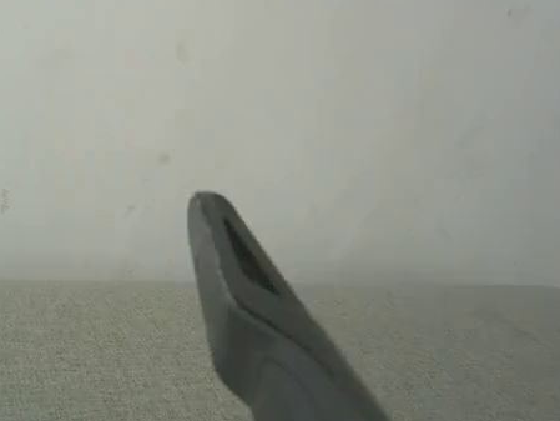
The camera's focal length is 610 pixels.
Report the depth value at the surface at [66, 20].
Somewhere near 39 cm.

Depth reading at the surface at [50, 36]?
The depth is 39 cm.

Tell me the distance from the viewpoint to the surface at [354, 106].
It's about 55 cm away.

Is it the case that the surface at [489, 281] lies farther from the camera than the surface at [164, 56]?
Yes.

